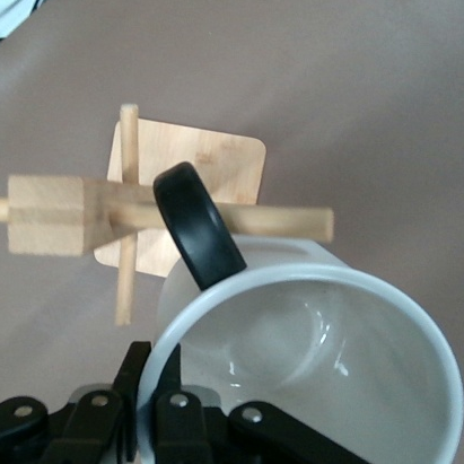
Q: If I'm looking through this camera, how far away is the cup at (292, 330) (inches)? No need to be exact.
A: About 8 inches from the camera.
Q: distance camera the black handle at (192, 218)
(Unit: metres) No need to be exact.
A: Approximately 0.13 metres.
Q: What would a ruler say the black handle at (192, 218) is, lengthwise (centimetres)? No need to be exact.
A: Roughly 4 centimetres at its longest.
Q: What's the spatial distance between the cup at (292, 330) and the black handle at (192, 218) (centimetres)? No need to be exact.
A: 11 centimetres or so.
